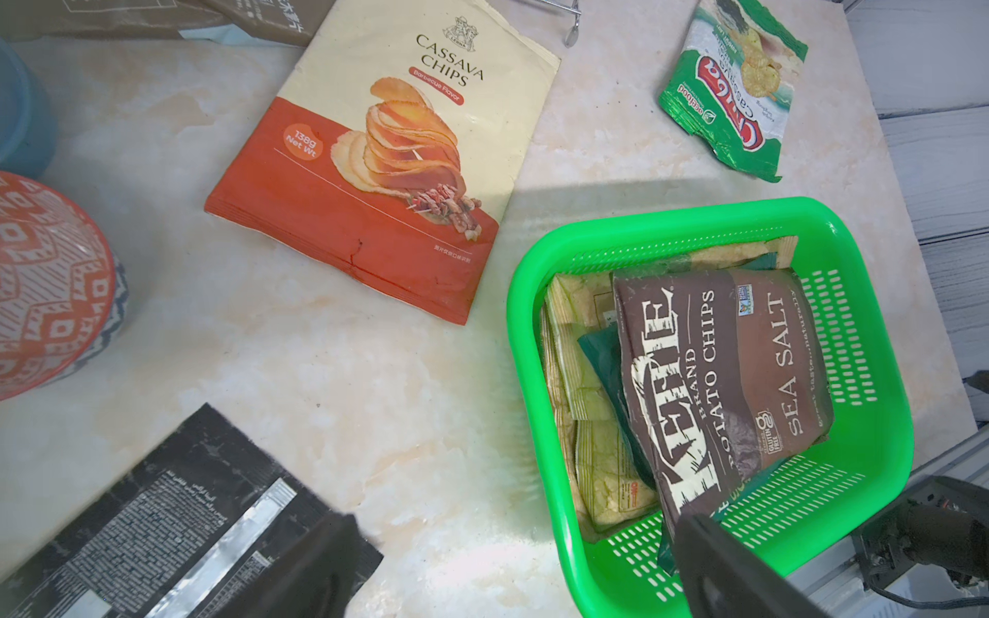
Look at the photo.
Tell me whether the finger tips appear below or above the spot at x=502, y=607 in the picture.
above
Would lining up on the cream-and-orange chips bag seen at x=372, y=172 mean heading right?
no
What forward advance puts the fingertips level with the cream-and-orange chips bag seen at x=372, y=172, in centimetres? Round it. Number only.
23
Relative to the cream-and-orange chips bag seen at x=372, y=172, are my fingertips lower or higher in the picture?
lower
